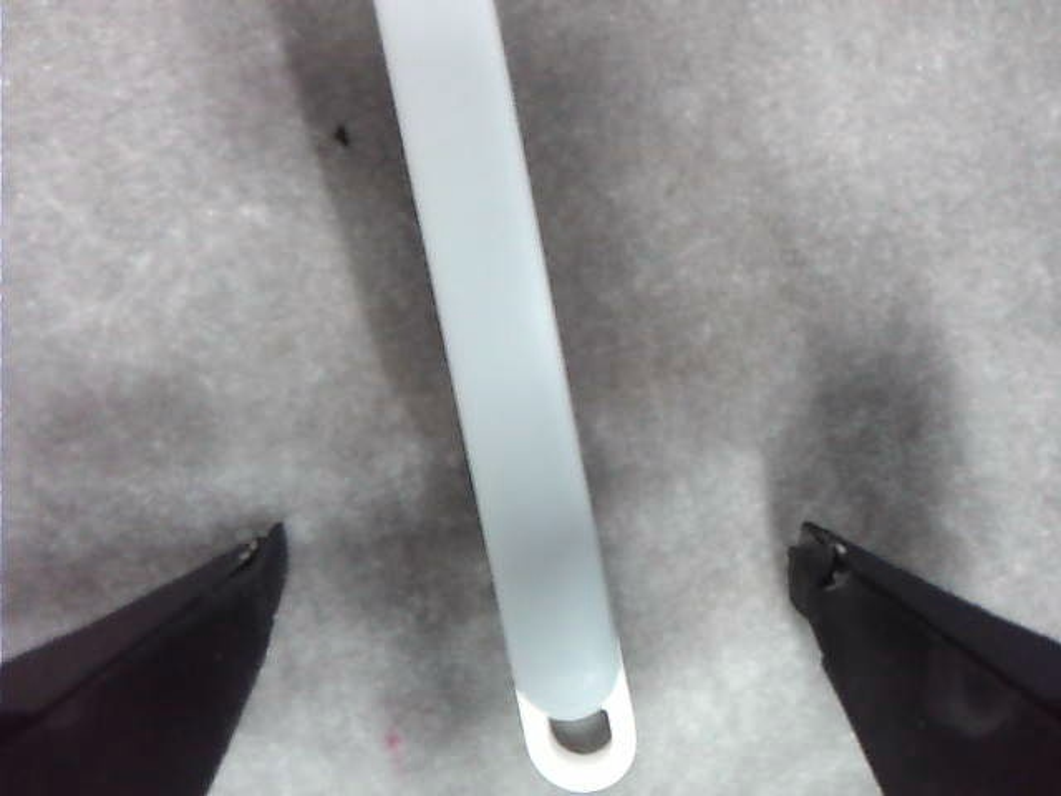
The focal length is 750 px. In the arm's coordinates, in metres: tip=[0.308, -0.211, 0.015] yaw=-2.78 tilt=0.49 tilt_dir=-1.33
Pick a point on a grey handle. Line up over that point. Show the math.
Grey handle: at (496, 364)
Spot straight below the gripper: (542, 551)
Gap right in the picture ≈ -0.009 m
Gap up in the picture ≈ 0.031 m
Picture right, in the arm's axes = (cos(yaw), sin(yaw)) = (cos(-2.78), sin(-2.78)) = (-0.935, -0.354)
Picture up, in the arm's axes = (-sin(yaw), cos(yaw)) = (0.354, -0.935)
Move = gap right × picture right + gap up × picture up = -0.009 × (-0.935, -0.354) + 0.031 × (0.354, -0.935) = (0.019, -0.026) m
New position = tip + move = (0.308, -0.211) + (0.019, -0.026) = (0.327, -0.237) m
Distance to move = √(0.019² + (-0.026)²) = 0.032 m
Lined up before the move (within 0.02 m)? 0.032 ≥ 0.02, so no
